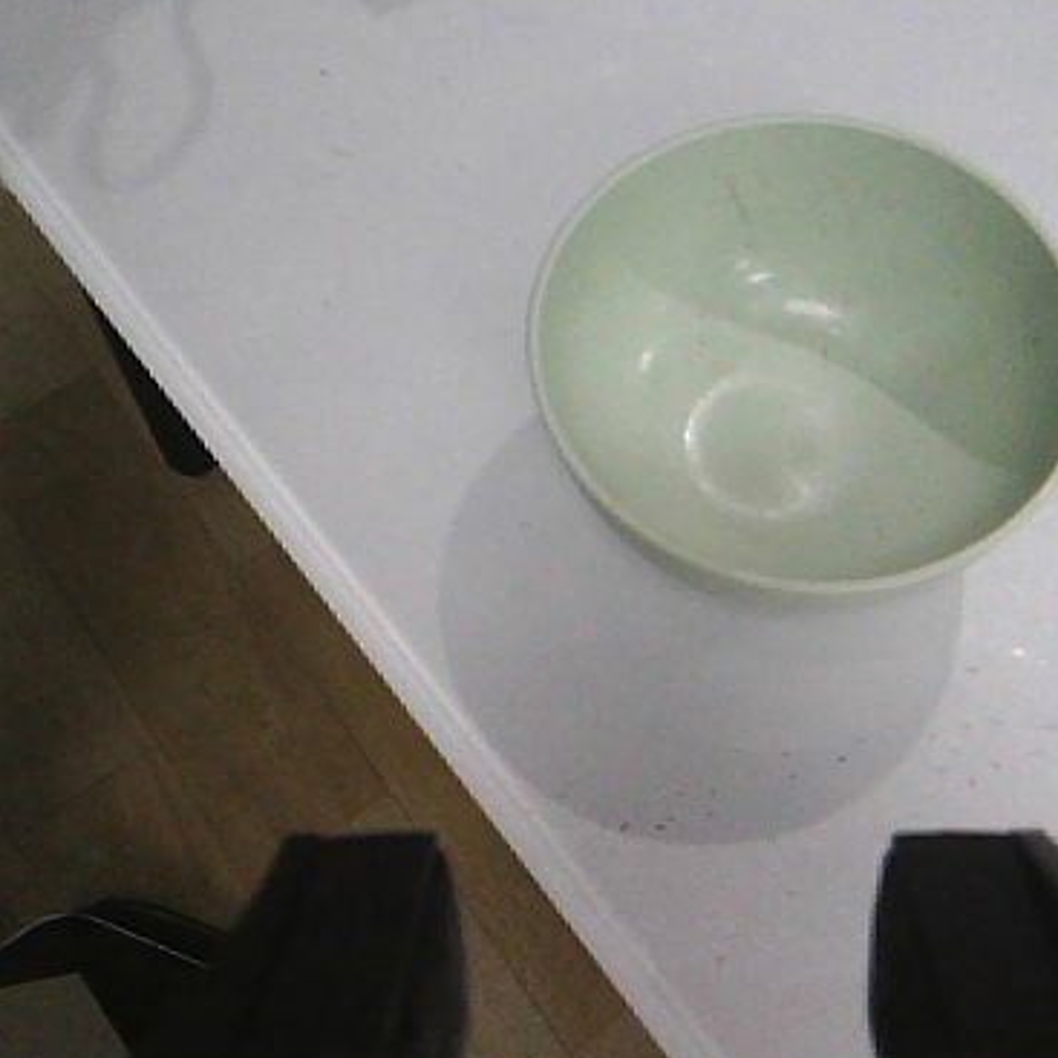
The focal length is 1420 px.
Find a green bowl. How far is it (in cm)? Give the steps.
Location: (805, 338)
Endpoints: (808, 119), (808, 592)
Span in pixels = 592 - 119 = 473 px
Physical span ≈ 11.8 cm
Distance from the camera = focal length × physical span / span in pixels = 1420 × 11.8 / 473 = 35.4 cm
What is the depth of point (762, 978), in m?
0.33
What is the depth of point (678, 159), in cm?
35.1
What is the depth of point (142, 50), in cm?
44.5
